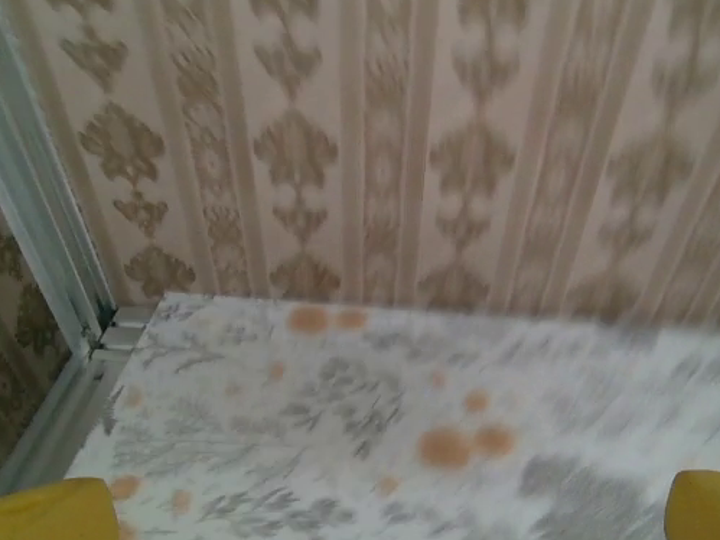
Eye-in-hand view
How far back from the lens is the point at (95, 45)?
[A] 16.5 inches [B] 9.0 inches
A
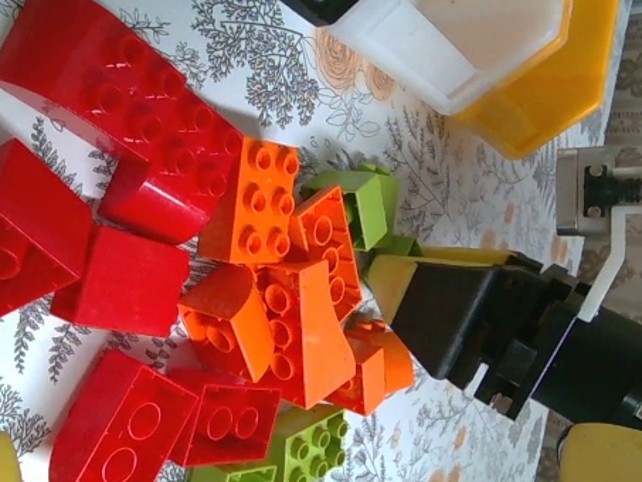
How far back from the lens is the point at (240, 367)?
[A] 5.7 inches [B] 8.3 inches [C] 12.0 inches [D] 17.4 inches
B
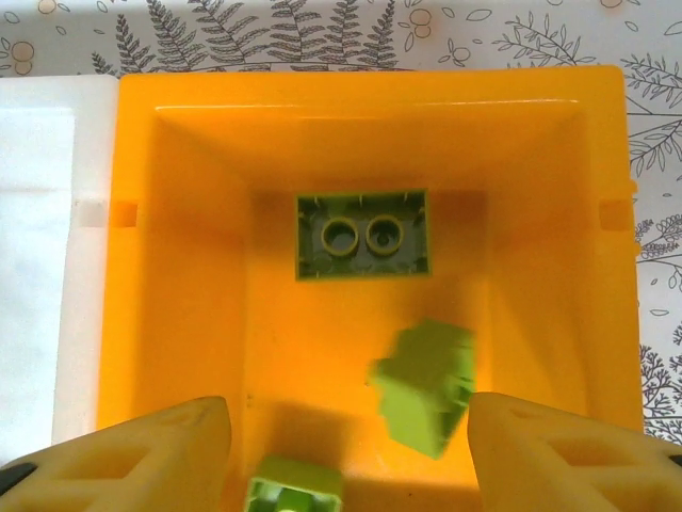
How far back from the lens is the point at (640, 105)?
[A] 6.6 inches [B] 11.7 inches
A
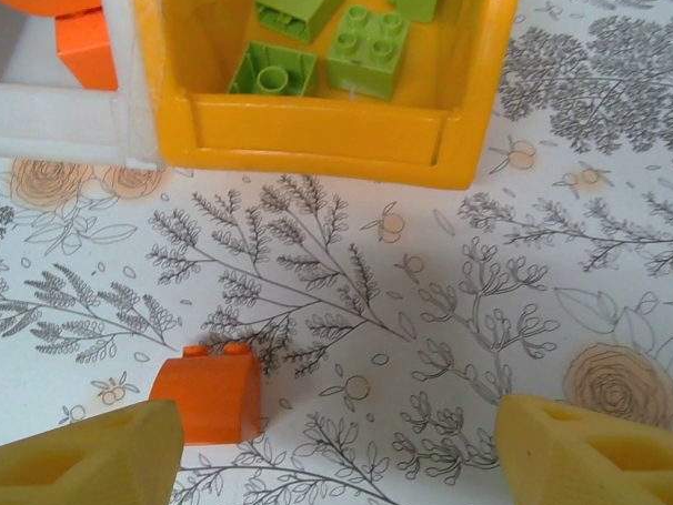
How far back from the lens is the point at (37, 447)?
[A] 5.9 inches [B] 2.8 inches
B
